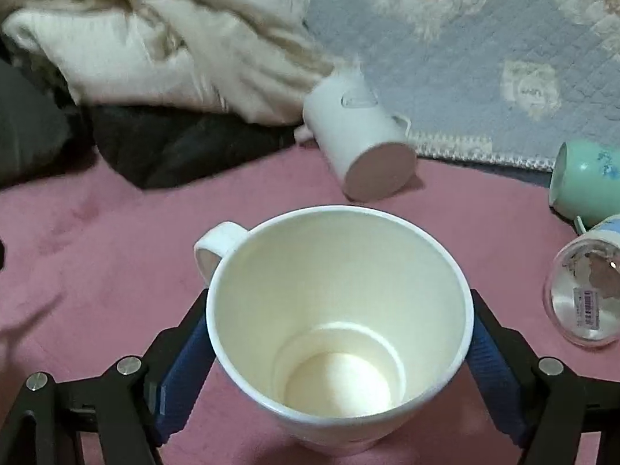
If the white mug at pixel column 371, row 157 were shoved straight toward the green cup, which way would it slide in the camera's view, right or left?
Right.

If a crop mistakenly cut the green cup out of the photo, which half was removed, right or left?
Right.

